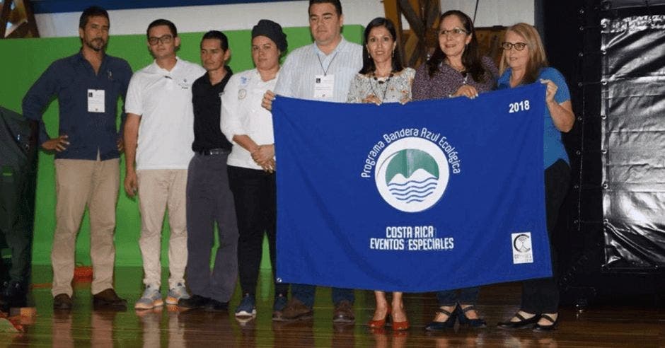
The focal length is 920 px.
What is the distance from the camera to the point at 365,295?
5.81 m

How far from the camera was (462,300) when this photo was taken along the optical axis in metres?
4.35

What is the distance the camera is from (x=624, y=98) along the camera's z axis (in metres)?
4.86

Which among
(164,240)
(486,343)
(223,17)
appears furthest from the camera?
(223,17)

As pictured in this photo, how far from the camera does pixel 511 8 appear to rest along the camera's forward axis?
11523mm

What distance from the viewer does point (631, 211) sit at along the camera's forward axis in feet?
15.9

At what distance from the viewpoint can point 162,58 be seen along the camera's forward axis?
526cm

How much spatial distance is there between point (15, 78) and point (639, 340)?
5.98m

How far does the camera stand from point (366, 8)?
11.6m

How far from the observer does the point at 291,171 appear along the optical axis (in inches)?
172

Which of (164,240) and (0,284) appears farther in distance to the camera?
(164,240)

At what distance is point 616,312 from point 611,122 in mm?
1004

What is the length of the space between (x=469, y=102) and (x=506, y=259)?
2.36 ft

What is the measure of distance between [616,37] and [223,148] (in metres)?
2.20

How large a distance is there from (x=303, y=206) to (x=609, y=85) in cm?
181

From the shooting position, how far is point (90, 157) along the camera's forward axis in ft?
17.7

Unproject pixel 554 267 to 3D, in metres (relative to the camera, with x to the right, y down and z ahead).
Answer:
(1.03, 0.43, 4.27)

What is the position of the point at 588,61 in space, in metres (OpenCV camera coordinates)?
(1.37, -0.60, 4.94)

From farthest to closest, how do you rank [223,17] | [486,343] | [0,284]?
1. [223,17]
2. [0,284]
3. [486,343]

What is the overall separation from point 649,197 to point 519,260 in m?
1.12

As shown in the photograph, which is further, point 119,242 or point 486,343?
point 119,242

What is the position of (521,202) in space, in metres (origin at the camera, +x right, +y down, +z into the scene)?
(0.84, 0.13, 4.11)
